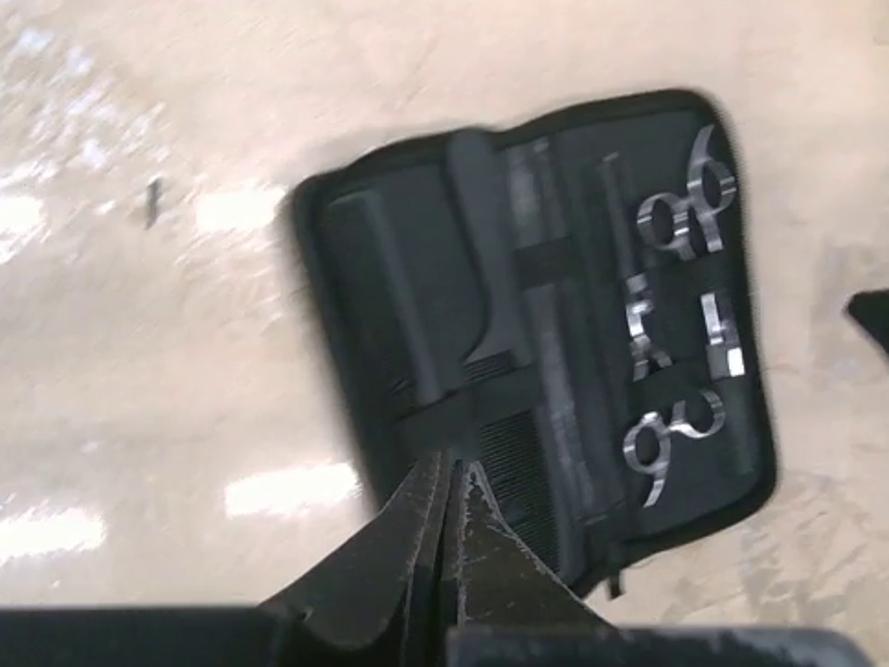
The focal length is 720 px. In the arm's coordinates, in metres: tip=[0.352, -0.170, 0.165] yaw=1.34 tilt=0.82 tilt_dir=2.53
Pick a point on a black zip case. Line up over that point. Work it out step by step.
Black zip case: at (535, 298)
Spot straight below the gripper: (326, 375)
Gap right in the image ≈ 0.092 m
Gap up in the image ≈ 0.031 m
Image right, in the arm's axes = (cos(yaw), sin(yaw)) = (cos(1.34), sin(1.34)) = (0.229, 0.973)
Image up, in the arm's axes = (-sin(yaw), cos(yaw)) = (-0.973, 0.229)
Move = gap right * image right + gap up * image up = 0.092 * (0.229, 0.973) + 0.031 * (-0.973, 0.229) = (-0.009, 0.097) m
Goal = tip + move = (0.352, -0.170) + (-0.009, 0.097) = (0.343, -0.073) m
Distance to move = sqrt((-0.009)^2 + 0.097^2) = 0.097 m
Lined up to begin with (within 0.02 m)? 0.097 >= 0.02, so no
